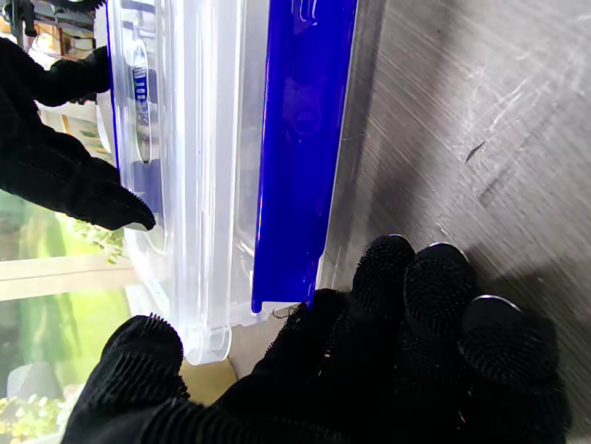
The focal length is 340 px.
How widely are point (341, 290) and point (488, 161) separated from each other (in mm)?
82

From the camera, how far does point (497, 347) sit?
8.5 cm

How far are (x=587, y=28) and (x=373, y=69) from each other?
0.212 feet

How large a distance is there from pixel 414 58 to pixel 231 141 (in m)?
0.067

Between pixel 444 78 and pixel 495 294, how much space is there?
0.068 metres

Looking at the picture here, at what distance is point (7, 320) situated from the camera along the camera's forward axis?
1.483 ft

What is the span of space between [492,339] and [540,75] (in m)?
0.069

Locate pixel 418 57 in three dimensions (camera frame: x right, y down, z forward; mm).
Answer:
(41, -54, 111)

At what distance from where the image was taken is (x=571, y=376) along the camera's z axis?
83 millimetres

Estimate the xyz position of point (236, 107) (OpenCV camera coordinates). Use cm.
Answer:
(-1.9, -3.7, 11.1)

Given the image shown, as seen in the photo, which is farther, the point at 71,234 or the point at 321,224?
the point at 71,234

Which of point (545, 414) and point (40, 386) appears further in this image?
point (40, 386)

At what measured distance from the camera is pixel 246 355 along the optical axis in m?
0.249

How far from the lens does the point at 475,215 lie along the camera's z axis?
0.100 m

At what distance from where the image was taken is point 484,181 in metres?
0.097

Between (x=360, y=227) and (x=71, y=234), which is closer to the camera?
(x=360, y=227)

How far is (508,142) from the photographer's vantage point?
0.299 feet

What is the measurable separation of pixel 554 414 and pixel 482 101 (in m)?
0.085

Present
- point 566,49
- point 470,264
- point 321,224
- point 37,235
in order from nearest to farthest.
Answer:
point 566,49, point 470,264, point 321,224, point 37,235

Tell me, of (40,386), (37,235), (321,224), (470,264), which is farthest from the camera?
(37,235)

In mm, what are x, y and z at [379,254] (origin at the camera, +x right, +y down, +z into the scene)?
(30, 12, 118)

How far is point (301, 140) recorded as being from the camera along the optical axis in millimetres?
115

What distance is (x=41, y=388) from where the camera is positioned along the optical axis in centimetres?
41.3
